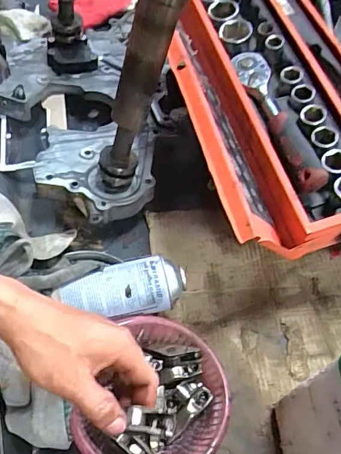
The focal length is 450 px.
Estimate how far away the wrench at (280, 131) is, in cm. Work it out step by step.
Edge pixels: (241, 53), (317, 191)
Real span across the view ≈ 18.3 cm
Span in pixels = √((317 - 241)² + (191 - 53)²) = 158 px
Distance = focal length · real span / span in pixels = 450 · 18.3 / 158 = 52.1 cm
